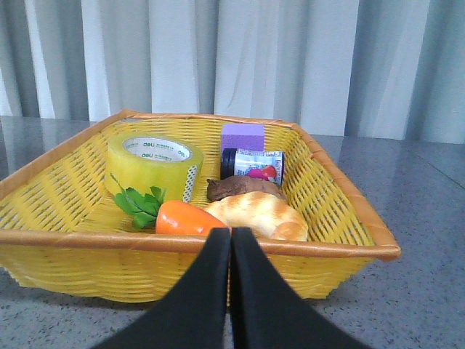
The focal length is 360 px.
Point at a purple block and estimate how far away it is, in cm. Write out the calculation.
Location: (244, 136)
Edge pixels: (221, 138), (264, 138)
Span in the image = 264 - 221 = 43 px
Actual span ≈ 5.7 cm
Distance from the camera = focal length · actual span / span in the image = 360 · 5.7 / 43 = 47.7 cm
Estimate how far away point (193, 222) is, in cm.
29.6
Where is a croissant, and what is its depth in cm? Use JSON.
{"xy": [259, 211], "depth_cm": 32.5}
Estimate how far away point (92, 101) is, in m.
0.704
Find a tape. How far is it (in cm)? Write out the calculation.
Location: (144, 160)
Edge pixels: (106, 161), (200, 170)
Span in the image = √((200 - 106)² + (170 - 161)²) = 94 px
Actual span ≈ 10.0 cm
Distance from the camera = focal length · actual span / span in the image = 360 · 10.0 / 94 = 38.3 cm
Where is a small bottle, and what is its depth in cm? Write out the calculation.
Location: (265, 165)
Edge pixels: (221, 162), (283, 168)
Span in the image = √((283 - 221)² + (168 - 162)²) = 62 px
Actual span ≈ 7.8 cm
Distance from the camera = focal length · actual span / span in the image = 360 · 7.8 / 62 = 45.3 cm
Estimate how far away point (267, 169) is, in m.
0.437
